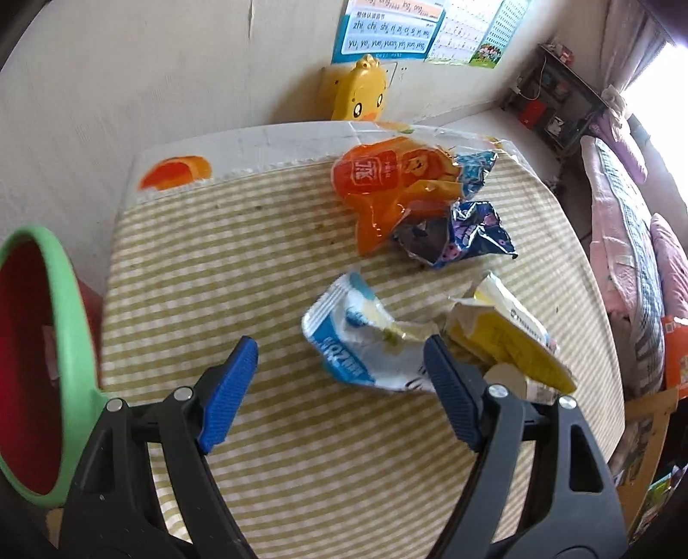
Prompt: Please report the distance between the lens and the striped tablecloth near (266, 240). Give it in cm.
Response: 17.8 cm

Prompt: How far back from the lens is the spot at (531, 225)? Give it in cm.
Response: 25.5 cm

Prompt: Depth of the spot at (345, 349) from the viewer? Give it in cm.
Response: 12.7 cm

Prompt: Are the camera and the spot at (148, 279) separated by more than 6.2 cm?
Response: Yep

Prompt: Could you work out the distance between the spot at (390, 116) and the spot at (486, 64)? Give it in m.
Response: 0.733 m

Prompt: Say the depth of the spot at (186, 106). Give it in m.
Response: 0.308 m

